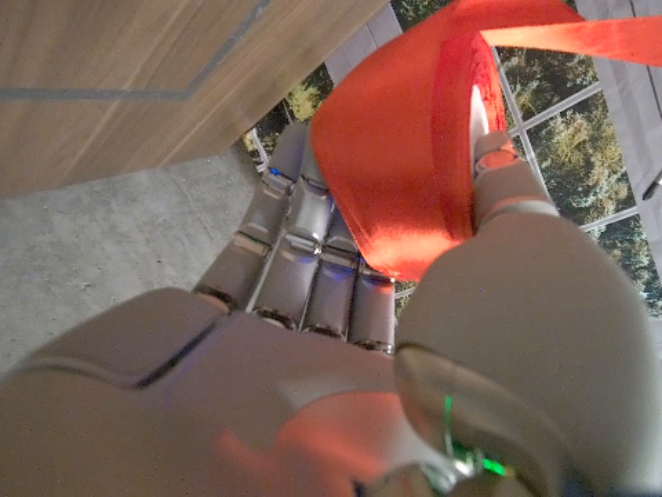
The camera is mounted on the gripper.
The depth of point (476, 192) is 3.2 inches.
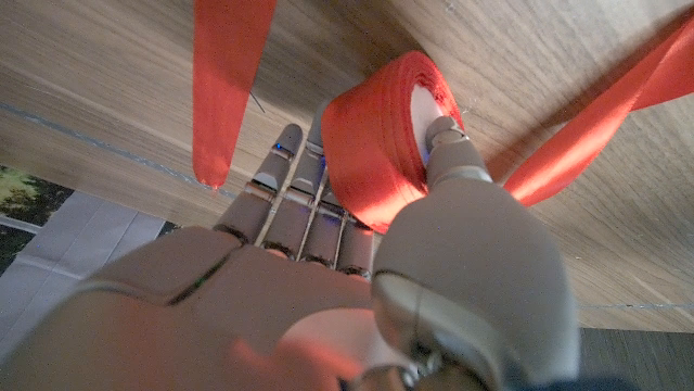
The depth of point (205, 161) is 10.8 inches.
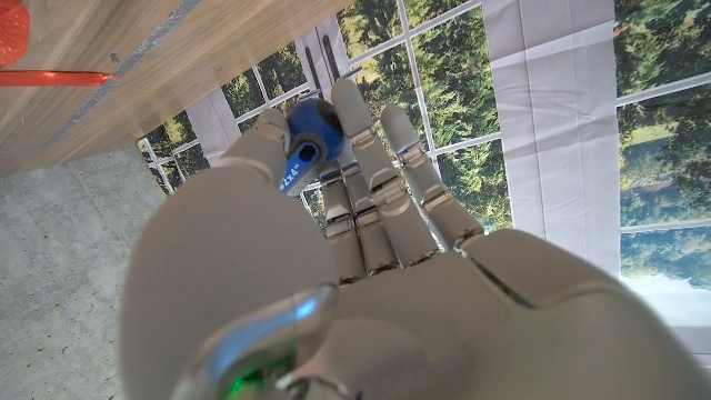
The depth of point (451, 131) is 18.3 inches.
